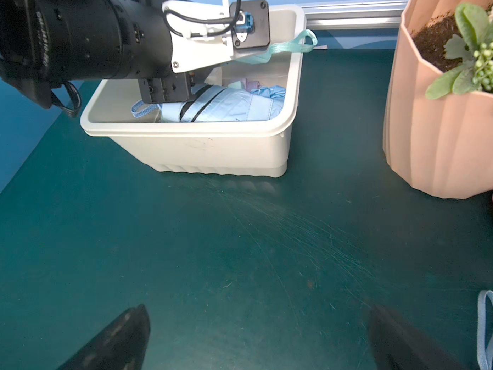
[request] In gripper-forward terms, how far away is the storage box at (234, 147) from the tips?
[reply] 9.5 inches
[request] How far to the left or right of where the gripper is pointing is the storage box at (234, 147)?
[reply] 1.1 inches left
